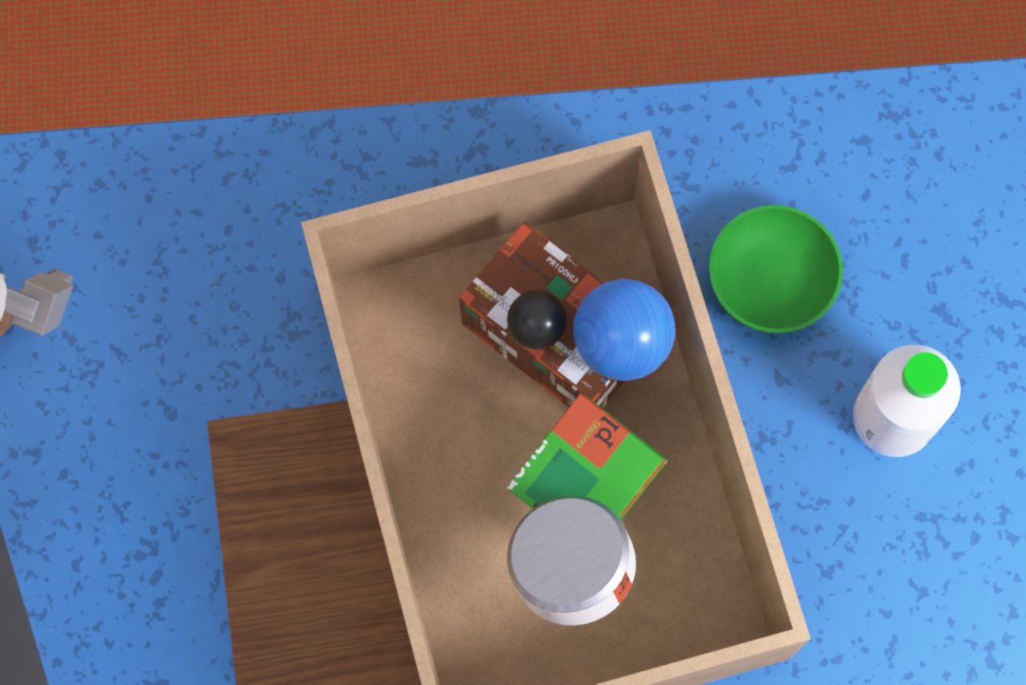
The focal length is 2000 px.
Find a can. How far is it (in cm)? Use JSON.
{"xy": [571, 560], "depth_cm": 135.6}
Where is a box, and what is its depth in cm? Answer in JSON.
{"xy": [588, 461], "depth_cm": 140.9}
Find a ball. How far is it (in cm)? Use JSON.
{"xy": [536, 319], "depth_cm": 141.5}
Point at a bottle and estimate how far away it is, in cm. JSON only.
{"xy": [906, 400], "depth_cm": 140.5}
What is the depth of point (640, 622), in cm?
146.9
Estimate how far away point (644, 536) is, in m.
1.486
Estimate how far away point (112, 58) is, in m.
2.422
